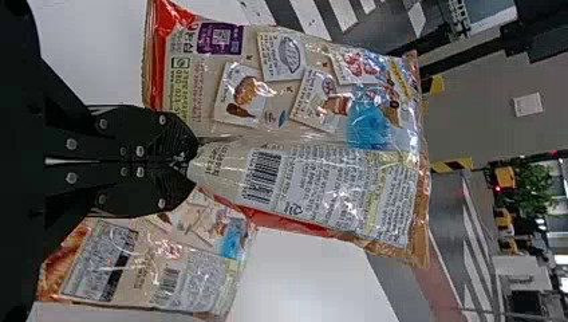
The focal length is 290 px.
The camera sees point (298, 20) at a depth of 217.6 cm.
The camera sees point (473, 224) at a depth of 624.7 cm.
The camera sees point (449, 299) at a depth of 386.1 cm.
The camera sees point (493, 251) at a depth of 748.0 cm.
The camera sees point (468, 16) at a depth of 1054.1 cm.
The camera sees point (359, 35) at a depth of 317.2 cm.
